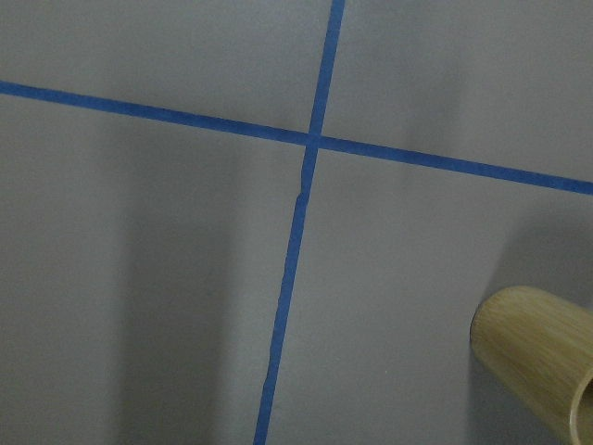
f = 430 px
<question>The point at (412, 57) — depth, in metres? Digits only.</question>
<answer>0.336</answer>
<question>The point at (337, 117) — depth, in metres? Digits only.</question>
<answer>0.340</answer>
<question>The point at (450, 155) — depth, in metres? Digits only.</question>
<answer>0.343</answer>
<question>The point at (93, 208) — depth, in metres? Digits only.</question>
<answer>0.348</answer>
